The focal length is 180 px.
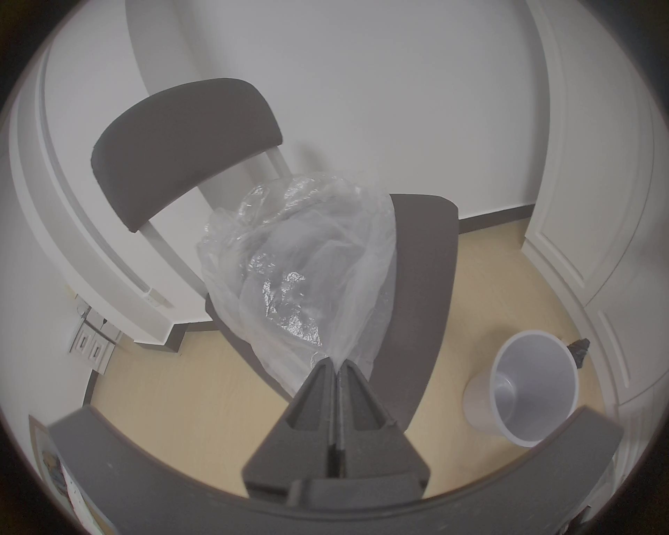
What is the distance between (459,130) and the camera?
471 mm

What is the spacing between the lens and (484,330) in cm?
47.1

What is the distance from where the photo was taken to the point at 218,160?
268 mm

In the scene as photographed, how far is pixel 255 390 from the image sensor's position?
21.88 inches

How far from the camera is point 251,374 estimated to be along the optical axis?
61.0 centimetres

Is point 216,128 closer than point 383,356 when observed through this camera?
No

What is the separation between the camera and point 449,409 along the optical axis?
1.189ft

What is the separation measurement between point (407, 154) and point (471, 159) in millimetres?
290

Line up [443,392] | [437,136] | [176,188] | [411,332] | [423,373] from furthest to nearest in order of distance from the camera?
[437,136], [443,392], [176,188], [411,332], [423,373]

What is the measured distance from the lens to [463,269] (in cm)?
65.6

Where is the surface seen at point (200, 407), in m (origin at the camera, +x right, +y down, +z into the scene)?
(-0.565, 0.594, 0.532)

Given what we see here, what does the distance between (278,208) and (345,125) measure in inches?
17.60

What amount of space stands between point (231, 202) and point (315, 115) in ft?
1.232

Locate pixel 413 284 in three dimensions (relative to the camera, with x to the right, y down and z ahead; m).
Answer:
(0.085, 0.018, 0.184)

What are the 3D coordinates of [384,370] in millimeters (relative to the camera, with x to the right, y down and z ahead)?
(43, 86, 136)

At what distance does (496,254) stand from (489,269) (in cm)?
10.7

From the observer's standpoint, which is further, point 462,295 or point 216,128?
point 462,295

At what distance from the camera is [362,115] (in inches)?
18.28

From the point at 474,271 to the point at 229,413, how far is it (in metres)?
1.120

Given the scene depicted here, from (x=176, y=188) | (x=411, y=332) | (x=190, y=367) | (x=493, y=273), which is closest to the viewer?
(x=411, y=332)

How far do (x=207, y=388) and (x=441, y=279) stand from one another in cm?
94.0

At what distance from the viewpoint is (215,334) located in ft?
2.625

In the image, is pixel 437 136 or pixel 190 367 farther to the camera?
pixel 190 367
